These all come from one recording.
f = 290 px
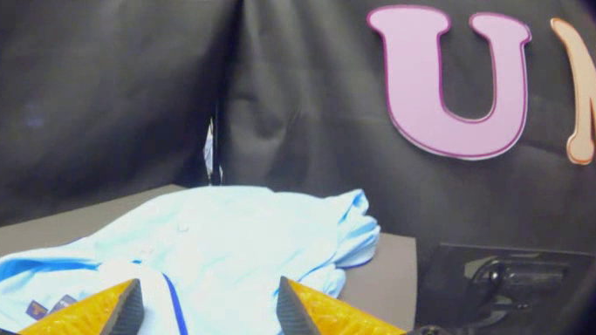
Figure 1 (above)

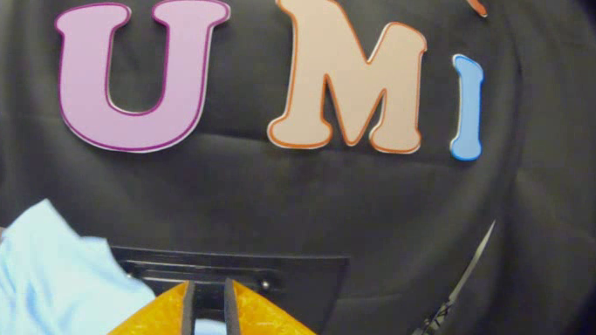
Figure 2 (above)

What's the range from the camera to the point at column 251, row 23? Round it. Approximately 40 centimetres.
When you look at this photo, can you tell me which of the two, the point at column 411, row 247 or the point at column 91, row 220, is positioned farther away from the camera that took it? Farther: the point at column 411, row 247
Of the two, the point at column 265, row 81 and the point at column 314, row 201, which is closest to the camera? That would be the point at column 265, row 81.
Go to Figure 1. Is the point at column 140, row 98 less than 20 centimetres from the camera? no
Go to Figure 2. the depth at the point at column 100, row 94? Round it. It's roughly 34 centimetres from the lens.
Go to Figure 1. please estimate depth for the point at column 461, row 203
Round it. The point at column 461, row 203 sits about 43 centimetres away.
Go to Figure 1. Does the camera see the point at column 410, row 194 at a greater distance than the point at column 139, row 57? yes
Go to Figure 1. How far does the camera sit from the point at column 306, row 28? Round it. It's roughly 47 centimetres from the lens.
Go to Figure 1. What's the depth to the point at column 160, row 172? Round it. About 46 centimetres.
